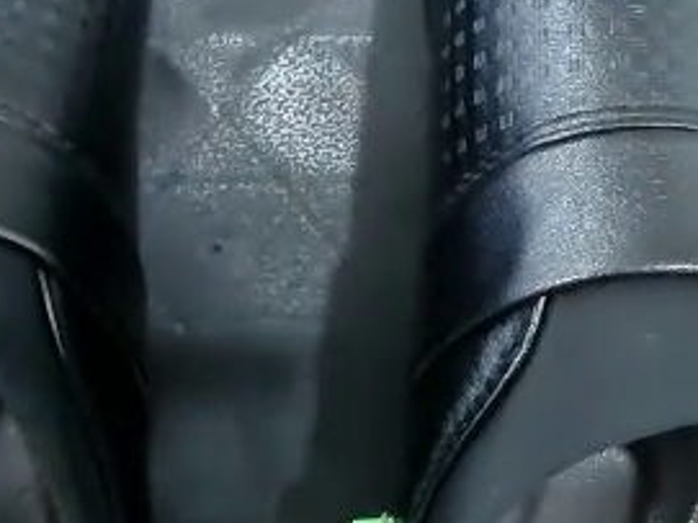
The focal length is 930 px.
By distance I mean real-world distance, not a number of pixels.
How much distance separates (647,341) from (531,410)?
0.016 m

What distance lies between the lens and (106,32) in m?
0.161

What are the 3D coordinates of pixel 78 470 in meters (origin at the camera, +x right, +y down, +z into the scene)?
(-0.038, 0.029, 0.126)

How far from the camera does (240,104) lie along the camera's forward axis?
21.0cm

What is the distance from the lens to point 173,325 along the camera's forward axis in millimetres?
212

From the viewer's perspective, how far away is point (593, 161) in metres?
0.113

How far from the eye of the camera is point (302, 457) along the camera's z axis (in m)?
0.215

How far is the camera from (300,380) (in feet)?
0.705

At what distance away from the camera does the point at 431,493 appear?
0.112 m

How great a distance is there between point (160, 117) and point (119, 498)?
0.322 feet

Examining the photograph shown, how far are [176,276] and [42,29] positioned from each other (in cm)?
7.7

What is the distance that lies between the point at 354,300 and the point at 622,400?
11.7 centimetres

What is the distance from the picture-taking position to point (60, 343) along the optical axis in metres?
0.130

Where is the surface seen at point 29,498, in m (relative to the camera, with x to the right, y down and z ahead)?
(-0.067, 0.049, 0.183)

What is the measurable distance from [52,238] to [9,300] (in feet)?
0.042

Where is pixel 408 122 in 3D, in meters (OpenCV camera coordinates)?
(0.014, -0.032, 0.214)

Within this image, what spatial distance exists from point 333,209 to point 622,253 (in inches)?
4.47

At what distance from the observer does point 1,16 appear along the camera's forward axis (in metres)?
0.145

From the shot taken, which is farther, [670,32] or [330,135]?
[330,135]

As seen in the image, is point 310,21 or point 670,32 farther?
point 310,21
